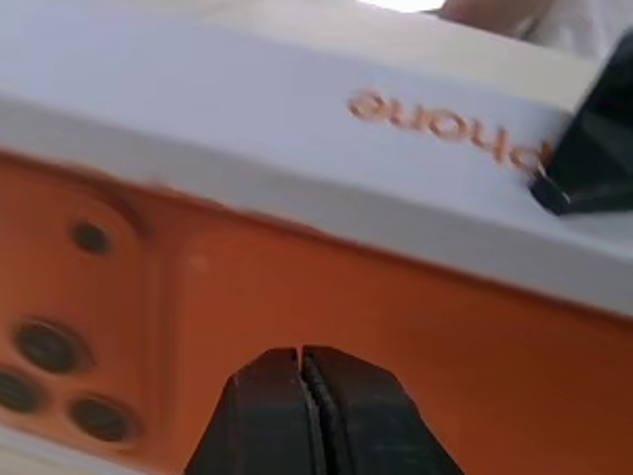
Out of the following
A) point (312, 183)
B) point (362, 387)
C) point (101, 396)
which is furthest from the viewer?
point (101, 396)

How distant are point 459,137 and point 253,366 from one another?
0.050m

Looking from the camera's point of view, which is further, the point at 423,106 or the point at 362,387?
the point at 423,106

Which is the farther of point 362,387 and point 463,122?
point 463,122

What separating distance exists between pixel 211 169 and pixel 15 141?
3.0 cm

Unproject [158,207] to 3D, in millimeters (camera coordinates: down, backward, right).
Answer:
(-4, -120, -23)

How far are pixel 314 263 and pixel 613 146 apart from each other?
42 millimetres

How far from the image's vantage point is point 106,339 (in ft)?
0.456

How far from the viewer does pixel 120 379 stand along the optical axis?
0.145 meters

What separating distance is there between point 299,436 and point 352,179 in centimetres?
4.9

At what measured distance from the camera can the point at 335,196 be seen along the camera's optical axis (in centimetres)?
11.3

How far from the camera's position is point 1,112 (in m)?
0.116

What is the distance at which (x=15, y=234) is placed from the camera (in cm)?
12.9

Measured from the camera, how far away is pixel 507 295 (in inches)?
4.58

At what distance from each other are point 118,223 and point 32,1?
0.040m

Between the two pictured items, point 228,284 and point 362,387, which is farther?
point 228,284

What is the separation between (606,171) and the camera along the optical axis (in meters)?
0.112

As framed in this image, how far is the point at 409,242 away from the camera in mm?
115

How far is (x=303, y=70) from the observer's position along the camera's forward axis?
12.7 cm

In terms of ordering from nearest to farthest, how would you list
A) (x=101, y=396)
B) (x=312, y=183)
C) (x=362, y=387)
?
(x=362, y=387) → (x=312, y=183) → (x=101, y=396)

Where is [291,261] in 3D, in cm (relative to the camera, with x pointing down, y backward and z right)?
(0.4, -12.1, -0.4)

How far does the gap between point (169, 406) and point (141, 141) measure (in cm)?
5.4

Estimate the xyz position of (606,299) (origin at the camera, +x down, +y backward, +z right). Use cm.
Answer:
(0.8, -11.4, 3.9)
